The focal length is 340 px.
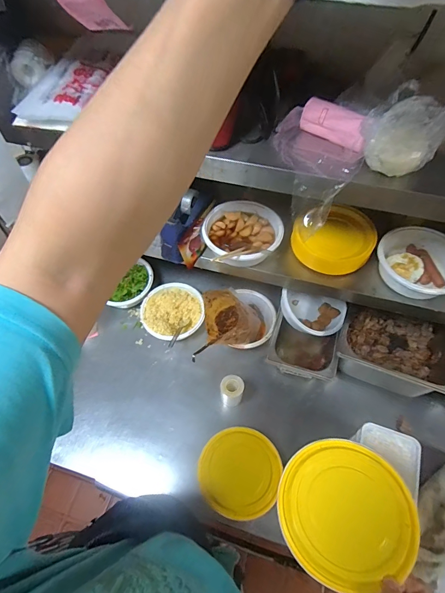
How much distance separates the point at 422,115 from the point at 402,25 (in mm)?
244

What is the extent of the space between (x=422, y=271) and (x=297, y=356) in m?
0.344

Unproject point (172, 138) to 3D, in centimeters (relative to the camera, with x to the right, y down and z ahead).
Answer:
(-3.0, -9.2, 20.4)

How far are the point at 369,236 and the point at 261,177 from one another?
307 mm

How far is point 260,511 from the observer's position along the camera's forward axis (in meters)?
0.620

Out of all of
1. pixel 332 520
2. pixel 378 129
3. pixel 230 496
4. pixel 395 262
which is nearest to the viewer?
pixel 332 520

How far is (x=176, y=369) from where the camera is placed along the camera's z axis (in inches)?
34.37

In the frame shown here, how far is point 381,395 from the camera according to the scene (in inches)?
33.77

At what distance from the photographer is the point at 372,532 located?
1.322 ft

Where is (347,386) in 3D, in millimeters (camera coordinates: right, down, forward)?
(327, 239, 886)

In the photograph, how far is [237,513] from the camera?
0.617 m

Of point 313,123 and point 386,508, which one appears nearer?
point 386,508

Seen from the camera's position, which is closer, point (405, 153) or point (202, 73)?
point (202, 73)

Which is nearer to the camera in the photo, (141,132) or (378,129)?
(141,132)

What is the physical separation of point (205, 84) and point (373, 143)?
0.376 m

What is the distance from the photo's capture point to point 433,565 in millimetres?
628

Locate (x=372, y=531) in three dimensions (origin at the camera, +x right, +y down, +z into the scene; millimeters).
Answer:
(183, 288, 404)

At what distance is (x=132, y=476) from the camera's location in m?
0.733

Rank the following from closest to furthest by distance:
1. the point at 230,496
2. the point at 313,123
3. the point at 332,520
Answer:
the point at 332,520
the point at 313,123
the point at 230,496

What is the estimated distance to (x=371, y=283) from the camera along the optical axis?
72.1 cm

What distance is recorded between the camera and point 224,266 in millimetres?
827

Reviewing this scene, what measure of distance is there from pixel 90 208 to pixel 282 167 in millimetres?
413
